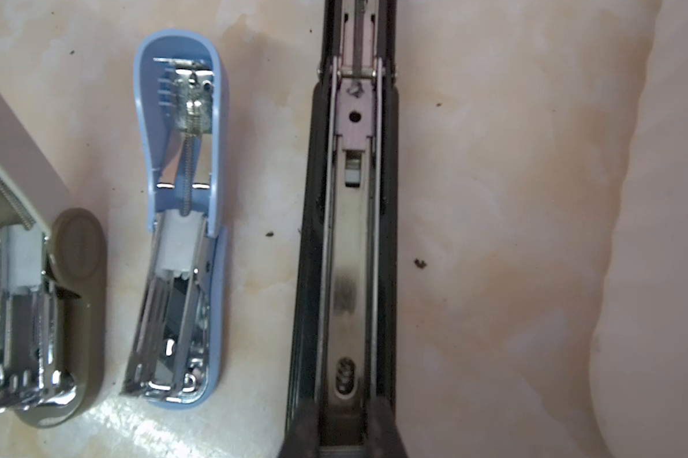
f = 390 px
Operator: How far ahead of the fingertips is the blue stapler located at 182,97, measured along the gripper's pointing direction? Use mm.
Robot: ~66 mm.
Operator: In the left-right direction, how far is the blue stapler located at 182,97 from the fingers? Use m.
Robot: 0.049 m left.
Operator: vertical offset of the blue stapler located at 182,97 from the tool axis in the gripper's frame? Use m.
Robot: 0.059 m up.
